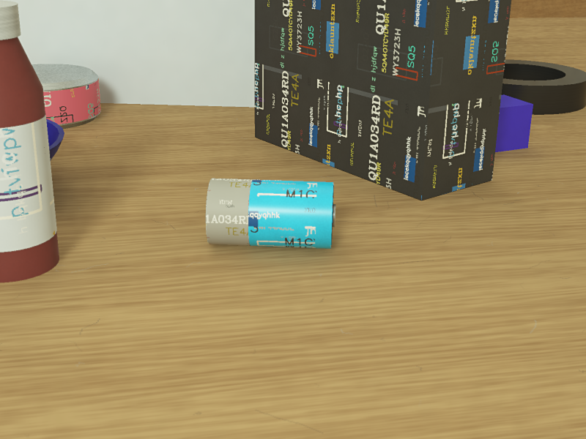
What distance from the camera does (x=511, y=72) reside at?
29.94 inches

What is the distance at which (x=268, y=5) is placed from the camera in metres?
0.553

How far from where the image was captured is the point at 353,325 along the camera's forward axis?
338 mm

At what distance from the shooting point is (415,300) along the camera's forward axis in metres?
0.361

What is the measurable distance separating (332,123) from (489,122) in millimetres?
98

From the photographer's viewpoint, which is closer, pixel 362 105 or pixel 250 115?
pixel 362 105

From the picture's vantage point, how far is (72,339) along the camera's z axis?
0.325 meters

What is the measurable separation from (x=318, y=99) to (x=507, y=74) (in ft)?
0.975

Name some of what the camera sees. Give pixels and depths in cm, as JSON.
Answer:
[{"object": "battery", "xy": [270, 213], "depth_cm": 39.4}]

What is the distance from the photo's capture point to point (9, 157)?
0.353 m

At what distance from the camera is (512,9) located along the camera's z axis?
5.062 m

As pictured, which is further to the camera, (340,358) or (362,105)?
(362,105)

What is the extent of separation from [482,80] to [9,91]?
26.6 cm

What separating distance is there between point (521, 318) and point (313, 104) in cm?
23.9

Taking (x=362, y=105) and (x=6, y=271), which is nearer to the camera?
(x=6, y=271)

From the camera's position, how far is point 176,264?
0.392 m

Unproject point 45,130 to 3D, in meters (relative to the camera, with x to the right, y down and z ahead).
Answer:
(-0.110, -0.040, 0.369)

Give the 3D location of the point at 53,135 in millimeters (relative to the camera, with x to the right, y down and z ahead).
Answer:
(-142, -50, 493)
